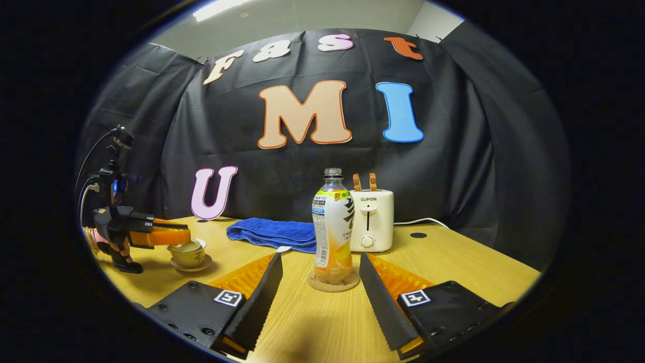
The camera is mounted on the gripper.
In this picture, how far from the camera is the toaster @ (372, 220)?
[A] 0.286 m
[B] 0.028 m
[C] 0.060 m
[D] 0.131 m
A
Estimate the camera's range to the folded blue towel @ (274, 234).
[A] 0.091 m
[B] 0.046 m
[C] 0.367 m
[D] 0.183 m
C
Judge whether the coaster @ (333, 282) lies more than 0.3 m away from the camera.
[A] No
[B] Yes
A
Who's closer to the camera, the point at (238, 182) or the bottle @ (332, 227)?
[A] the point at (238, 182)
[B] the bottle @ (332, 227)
B
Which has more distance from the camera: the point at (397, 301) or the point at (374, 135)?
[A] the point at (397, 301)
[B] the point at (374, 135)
B
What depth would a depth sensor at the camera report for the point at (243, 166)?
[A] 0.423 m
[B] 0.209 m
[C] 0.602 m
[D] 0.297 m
C
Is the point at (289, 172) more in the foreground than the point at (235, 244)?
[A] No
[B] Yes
A
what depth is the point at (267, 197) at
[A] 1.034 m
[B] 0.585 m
B
